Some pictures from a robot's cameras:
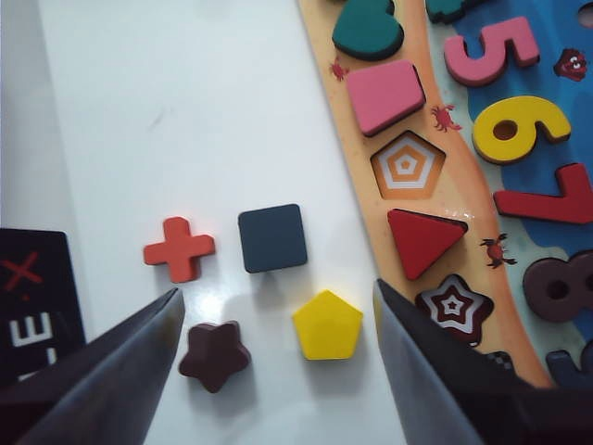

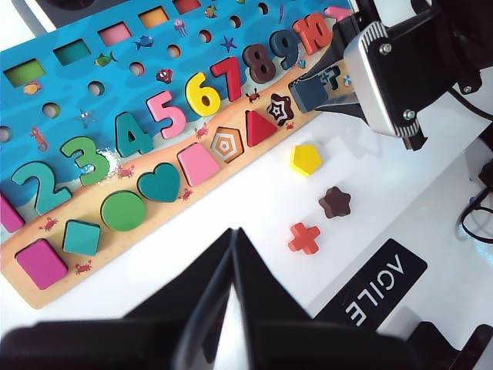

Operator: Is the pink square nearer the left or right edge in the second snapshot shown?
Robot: Left
